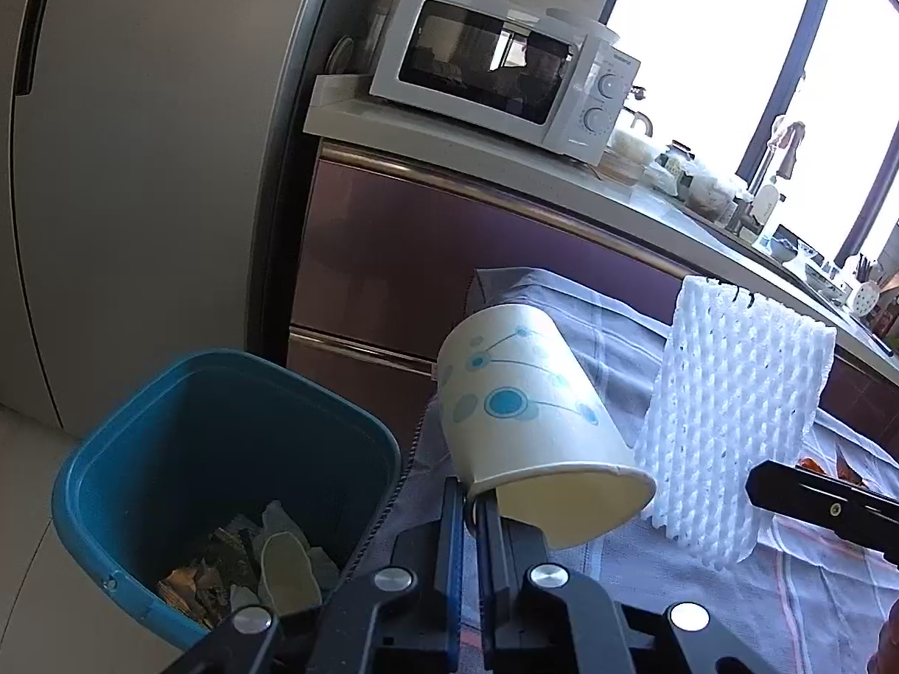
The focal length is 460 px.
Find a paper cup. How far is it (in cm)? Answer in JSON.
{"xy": [527, 426], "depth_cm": 12.6}
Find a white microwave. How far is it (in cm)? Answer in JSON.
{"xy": [466, 54], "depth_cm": 65.7}
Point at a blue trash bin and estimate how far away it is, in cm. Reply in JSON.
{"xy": [229, 433], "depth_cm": 33.8}
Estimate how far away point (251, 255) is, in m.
0.566
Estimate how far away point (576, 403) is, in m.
0.136
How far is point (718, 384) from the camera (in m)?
0.172
